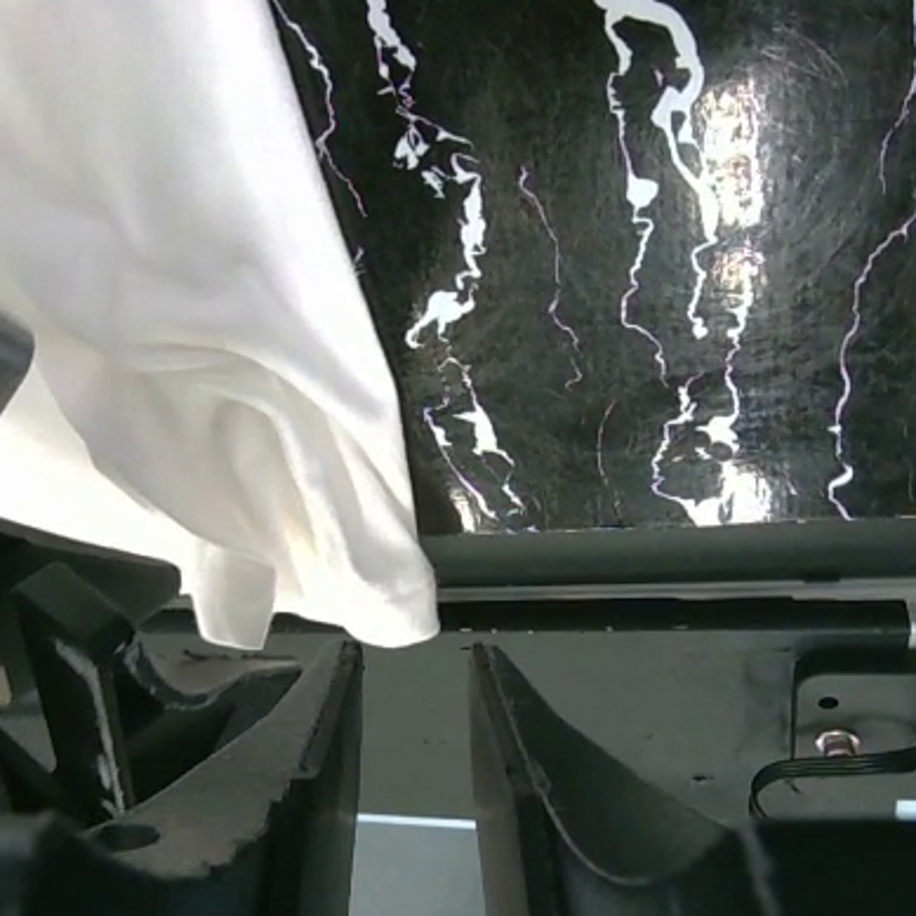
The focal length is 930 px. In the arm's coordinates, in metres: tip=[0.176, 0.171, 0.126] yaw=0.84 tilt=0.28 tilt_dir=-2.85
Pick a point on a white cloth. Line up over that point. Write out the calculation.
White cloth: pixel (81, 137)
Spot straight below the gripper: (527, 318)
Gap right in the image ~ -0.106 m
Gap up in the image ~ 0.042 m
Image right, in the arm's axes = (cos(yaw), sin(yaw)) = (cos(0.84), sin(0.84)) = (0.667, 0.745)
Image up, in the arm's axes = (-sin(yaw), cos(yaw)) = (-0.745, 0.667)
Move = gap right * image right + gap up * image up = -0.106 * (0.667, 0.745) + 0.042 * (-0.745, 0.667) = (-0.102, -0.051) m
New position = tip + move = (0.176, 0.171) + (-0.102, -0.051) = (0.074, 0.120) m
Length of the move = sqrt((-0.102)**2 + (-0.051)**2) = 0.114 m
Already lined up (within 0.02 m)? 0.114 >= 0.02, so no
